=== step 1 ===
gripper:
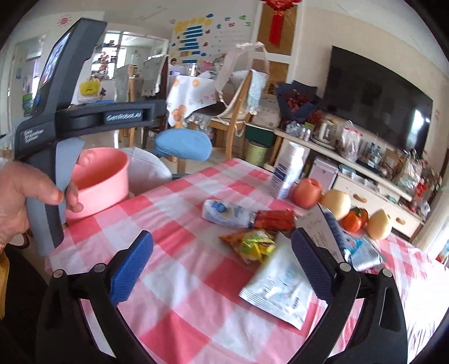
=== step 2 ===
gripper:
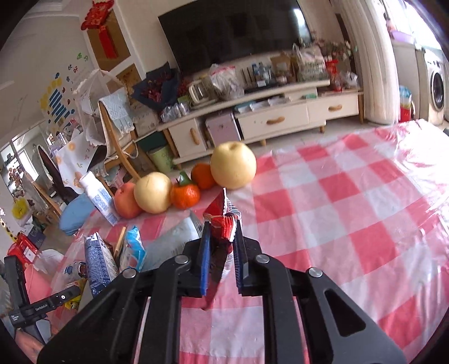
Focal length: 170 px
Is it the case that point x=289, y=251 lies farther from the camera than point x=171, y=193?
no

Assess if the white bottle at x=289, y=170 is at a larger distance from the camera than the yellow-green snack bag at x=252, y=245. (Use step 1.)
yes

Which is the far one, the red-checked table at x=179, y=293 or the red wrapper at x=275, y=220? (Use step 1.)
the red wrapper

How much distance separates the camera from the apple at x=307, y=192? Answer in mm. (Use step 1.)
362 millimeters

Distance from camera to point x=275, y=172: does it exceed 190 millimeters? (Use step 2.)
yes

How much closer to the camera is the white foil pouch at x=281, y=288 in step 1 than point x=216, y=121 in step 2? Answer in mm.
1028 millimeters

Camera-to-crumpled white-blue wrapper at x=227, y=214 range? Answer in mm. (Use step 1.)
297 millimeters

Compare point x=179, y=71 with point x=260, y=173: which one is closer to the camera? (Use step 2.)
point x=260, y=173

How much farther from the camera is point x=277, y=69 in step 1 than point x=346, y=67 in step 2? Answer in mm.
474 millimeters

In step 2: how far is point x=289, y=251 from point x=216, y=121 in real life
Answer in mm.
1165 millimeters

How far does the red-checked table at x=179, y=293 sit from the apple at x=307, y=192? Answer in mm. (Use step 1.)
333 millimeters

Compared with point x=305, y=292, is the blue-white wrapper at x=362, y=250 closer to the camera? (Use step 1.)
no

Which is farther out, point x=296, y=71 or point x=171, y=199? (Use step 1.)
point x=296, y=71

